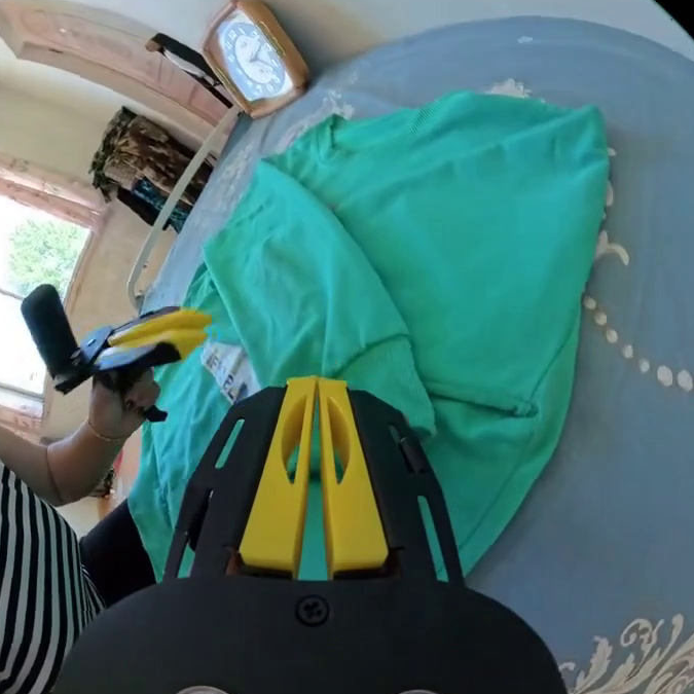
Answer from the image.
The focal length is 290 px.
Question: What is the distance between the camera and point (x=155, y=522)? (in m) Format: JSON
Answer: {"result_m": 0.295}

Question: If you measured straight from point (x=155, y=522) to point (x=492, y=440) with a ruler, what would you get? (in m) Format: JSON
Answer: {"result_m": 0.427}

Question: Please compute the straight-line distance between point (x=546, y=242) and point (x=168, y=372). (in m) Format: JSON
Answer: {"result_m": 0.537}

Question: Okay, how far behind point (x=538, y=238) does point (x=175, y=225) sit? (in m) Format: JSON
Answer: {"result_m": 1.884}

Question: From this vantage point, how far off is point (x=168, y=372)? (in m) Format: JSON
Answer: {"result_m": 0.445}

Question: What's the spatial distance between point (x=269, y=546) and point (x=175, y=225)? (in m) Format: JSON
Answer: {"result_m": 2.646}

